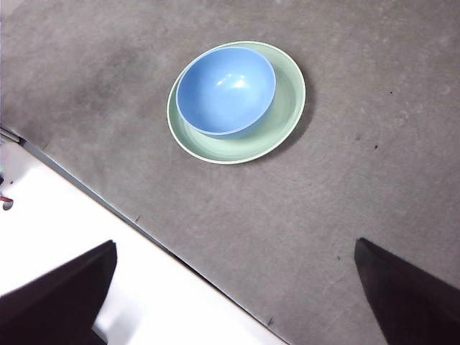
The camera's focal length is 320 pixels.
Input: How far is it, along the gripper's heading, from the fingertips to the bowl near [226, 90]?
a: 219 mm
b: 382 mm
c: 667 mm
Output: b
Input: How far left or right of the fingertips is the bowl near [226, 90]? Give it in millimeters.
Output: Left: 14 mm
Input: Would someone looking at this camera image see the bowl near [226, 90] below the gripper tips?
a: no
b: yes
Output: a
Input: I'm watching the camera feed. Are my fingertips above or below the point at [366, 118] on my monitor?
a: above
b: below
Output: b
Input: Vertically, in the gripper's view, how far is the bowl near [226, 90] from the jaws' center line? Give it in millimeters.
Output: Up: 12 mm
